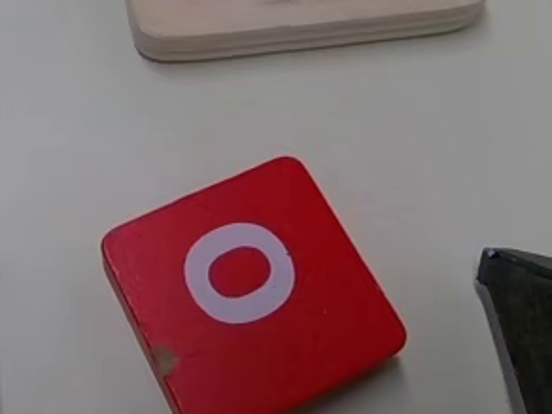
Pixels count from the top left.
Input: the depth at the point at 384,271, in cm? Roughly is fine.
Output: I'd estimate 11 centimeters.
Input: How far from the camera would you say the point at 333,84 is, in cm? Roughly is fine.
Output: 13 centimeters from the camera.
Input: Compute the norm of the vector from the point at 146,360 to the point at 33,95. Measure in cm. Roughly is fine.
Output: I get 5 centimeters.
